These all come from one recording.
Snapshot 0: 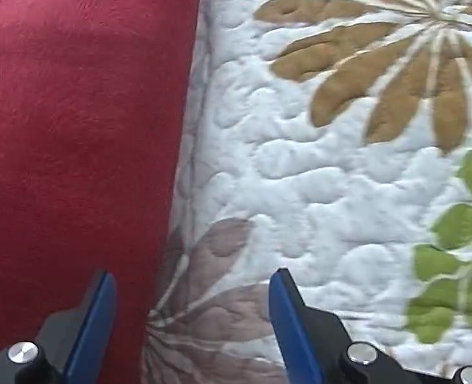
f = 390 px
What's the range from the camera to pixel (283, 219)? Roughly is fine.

Depth: 173 mm.

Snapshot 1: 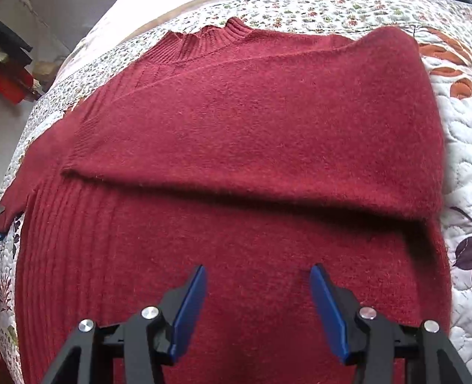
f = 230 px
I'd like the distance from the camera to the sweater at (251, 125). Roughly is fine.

It's 162 mm away.

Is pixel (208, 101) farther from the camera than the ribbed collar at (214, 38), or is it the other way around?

It would be the ribbed collar at (214, 38).

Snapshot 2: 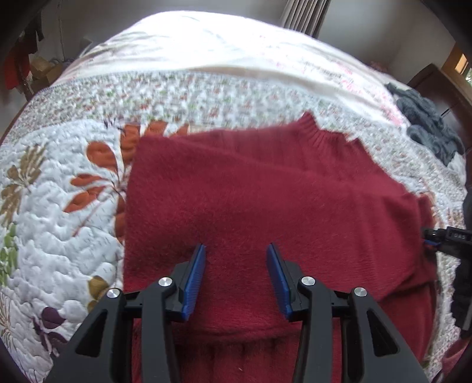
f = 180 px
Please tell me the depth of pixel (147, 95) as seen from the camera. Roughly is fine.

I'd say 215 mm.

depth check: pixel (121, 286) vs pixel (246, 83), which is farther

Pixel (246, 83) is further away.

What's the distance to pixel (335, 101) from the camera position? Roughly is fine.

It's roughly 328 mm from the lens.

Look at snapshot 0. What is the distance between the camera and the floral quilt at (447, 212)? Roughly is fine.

It's roughly 141 mm from the lens.

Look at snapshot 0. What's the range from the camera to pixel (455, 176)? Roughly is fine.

Depth: 143 mm.

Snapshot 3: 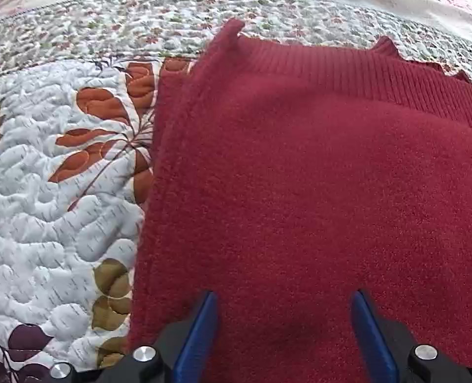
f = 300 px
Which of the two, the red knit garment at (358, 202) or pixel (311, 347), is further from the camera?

The red knit garment at (358, 202).

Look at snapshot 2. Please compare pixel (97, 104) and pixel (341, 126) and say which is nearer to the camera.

Pixel (97, 104) is closer to the camera.

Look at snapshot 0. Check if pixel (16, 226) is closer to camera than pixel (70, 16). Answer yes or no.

yes

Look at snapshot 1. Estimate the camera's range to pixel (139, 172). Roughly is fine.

About 179 mm.

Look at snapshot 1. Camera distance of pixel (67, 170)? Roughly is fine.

The depth is 227 mm.

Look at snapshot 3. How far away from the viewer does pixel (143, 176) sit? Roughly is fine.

185 mm or so.

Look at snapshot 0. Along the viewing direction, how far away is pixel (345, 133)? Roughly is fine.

Roughly 169 mm from the viewpoint.

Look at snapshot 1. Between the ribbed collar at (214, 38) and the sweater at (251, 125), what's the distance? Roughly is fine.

I get 167 mm.

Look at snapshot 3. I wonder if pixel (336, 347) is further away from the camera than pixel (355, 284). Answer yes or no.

no

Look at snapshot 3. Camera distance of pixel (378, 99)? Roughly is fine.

It's about 220 mm away.

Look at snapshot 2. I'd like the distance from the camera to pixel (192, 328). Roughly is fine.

About 95 mm.

